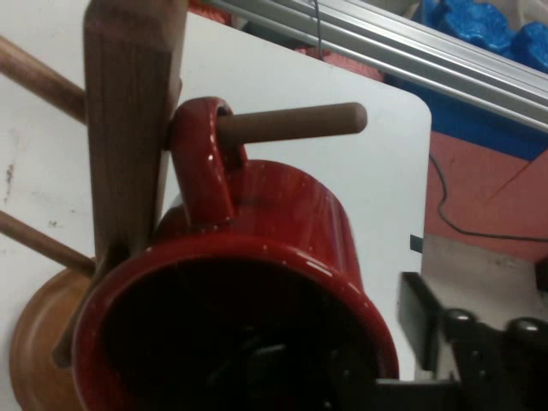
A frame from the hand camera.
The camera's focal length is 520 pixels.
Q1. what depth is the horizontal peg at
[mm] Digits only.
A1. 154

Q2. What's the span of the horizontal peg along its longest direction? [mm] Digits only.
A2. 46

